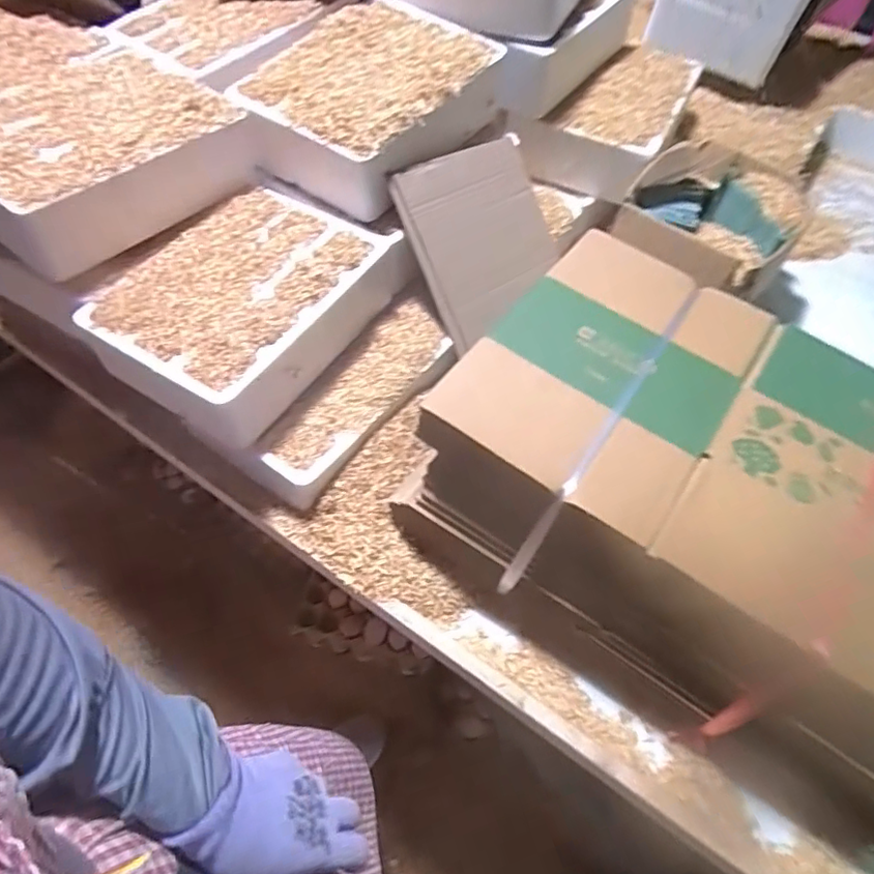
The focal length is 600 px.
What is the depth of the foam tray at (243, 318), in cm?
58.4
